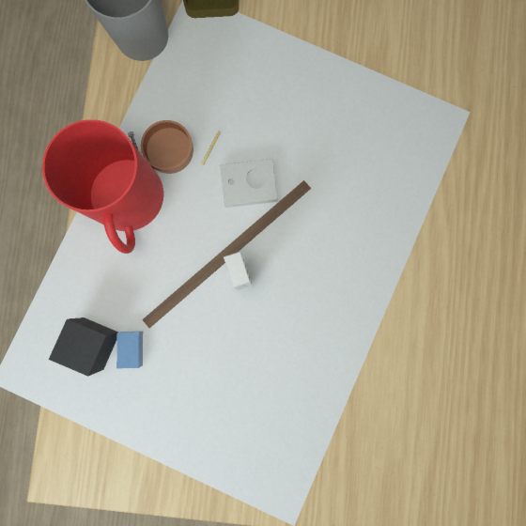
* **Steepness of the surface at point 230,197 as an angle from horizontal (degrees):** 0
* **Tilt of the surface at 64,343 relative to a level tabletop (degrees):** 0
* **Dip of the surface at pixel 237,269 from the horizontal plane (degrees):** 0
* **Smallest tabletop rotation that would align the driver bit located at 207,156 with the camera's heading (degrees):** 25
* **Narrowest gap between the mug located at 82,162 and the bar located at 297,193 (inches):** 3
